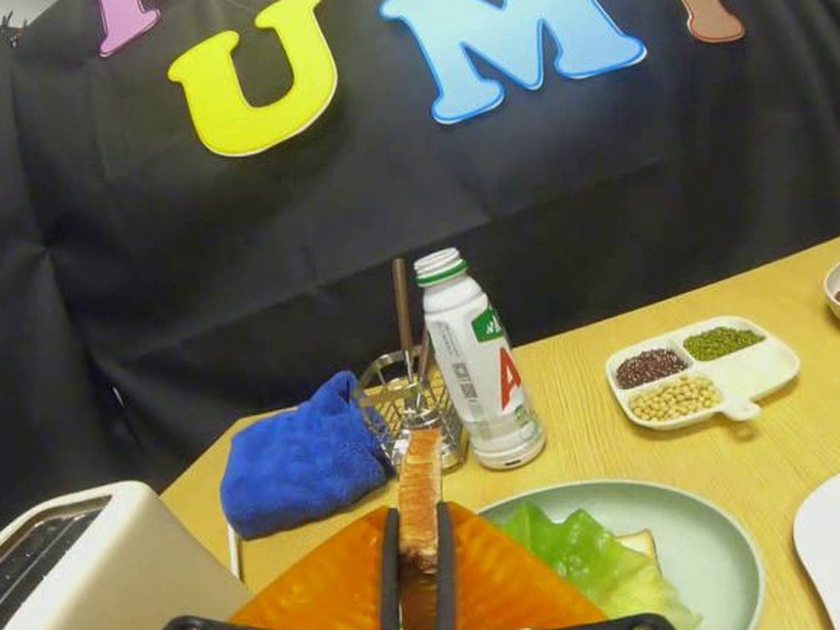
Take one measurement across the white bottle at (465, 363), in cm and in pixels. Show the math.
Physical size ≈ 5.9 cm
Endpoints: (441, 373), (510, 345)
Size in the image = √((510 - 441)² + (373 - 345)²) = 74 px
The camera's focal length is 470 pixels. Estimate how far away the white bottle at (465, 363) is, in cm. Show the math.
Depth = focal length × physical size / size in the image = 470 × 5.9 / 74 = 37.5 cm
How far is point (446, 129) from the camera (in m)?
0.651
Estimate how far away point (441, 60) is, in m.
0.617
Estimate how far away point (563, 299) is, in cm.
69.7
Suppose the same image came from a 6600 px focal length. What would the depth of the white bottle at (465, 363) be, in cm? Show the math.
Depth = focal length × physical size / size in the image = 6600 × 5.9 / 74 = 526.2 cm
